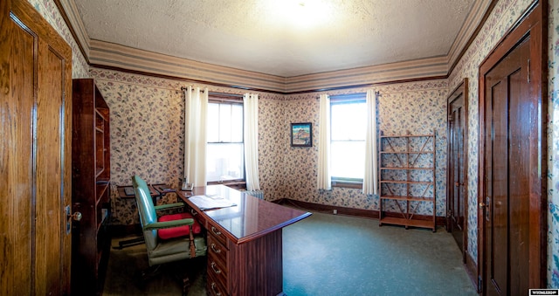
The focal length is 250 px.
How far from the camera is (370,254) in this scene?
10.2 feet

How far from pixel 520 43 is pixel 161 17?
10.4 ft

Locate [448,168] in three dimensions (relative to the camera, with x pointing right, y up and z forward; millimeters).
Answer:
(2644, -314, 3875)

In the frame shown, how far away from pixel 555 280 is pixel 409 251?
2.15 metres

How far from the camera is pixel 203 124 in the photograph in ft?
13.9

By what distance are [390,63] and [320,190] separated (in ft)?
8.82

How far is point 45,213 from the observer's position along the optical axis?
47.7 inches

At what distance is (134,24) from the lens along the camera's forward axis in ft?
9.52

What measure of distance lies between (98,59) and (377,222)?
501 centimetres

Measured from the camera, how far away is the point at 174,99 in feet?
13.4

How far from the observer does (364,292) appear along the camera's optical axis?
91.7 inches

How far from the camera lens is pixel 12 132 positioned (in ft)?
3.13

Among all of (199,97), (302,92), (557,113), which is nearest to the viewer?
(557,113)

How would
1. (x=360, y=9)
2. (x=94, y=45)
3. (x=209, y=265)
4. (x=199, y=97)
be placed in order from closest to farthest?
(x=209, y=265)
(x=360, y=9)
(x=94, y=45)
(x=199, y=97)

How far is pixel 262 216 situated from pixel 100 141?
2227 mm

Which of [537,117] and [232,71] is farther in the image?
[232,71]

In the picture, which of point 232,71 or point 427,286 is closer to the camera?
point 427,286

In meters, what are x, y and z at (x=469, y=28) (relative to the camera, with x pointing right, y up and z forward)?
(2.07, 1.31, 2.70)

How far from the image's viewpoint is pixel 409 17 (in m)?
2.75

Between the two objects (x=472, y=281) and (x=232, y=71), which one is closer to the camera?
(x=472, y=281)

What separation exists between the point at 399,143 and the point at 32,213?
4.59m

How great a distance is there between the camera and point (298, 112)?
522 centimetres

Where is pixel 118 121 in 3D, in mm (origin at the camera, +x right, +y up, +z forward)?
(-2356, 383, 3621)
